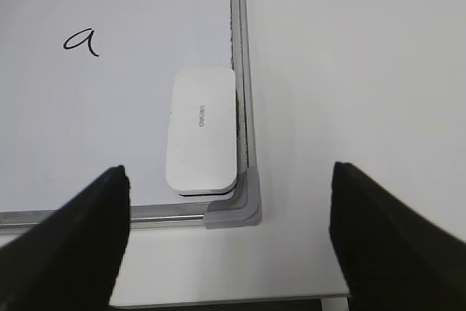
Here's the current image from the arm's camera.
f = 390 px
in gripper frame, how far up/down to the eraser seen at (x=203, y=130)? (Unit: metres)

Down by 0.089 metres.

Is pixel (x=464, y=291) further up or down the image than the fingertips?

Down.

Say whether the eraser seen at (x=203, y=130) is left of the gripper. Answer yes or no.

Yes.

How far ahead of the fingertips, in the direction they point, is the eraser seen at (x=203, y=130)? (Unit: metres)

0.212 metres.

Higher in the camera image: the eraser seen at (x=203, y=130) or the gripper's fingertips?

The eraser seen at (x=203, y=130).

